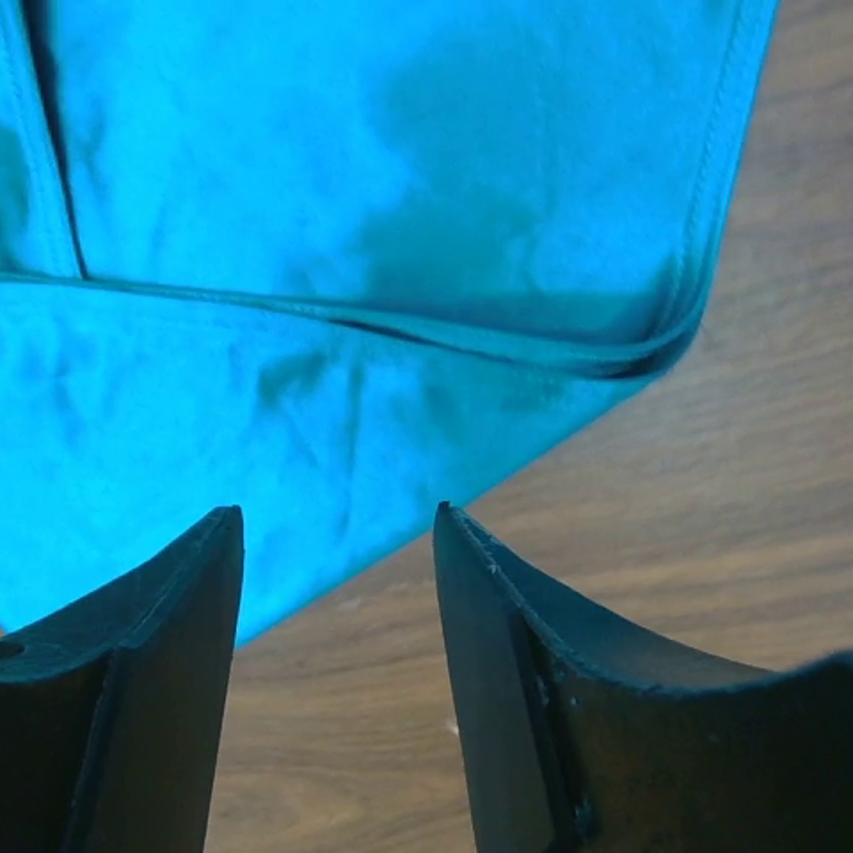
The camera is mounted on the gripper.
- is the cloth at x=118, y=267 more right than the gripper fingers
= no
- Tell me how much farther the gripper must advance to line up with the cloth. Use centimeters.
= 8.1
